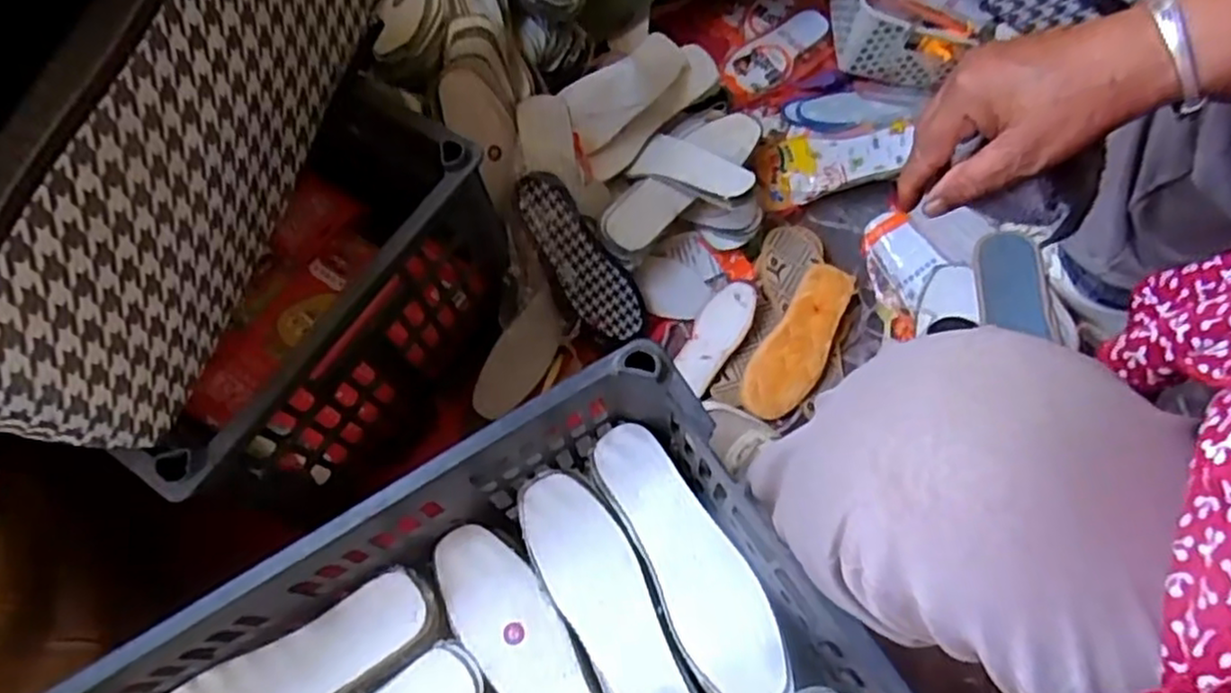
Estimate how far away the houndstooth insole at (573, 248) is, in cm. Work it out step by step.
Opposite edges: (518, 179), (636, 337)
Actual size: about 20.5 cm
Size in the image = sqrt((636 - 518)^2 + (337 - 179)^2) = 197 px
Focal length: about 700 px
Depth = focal length * actual size / size in the image = 700 * 20.5 / 197 = 72.8 cm
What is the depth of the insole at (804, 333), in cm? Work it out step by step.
Opposite edges: (846, 273), (754, 416)
Actual size: about 18.0 cm
Size in the image = sqrt((846 - 754)^2 + (416 - 273)^2) = 170 px
Depth = focal length * actual size / size in the image = 700 * 18.0 / 170 = 74.1 cm
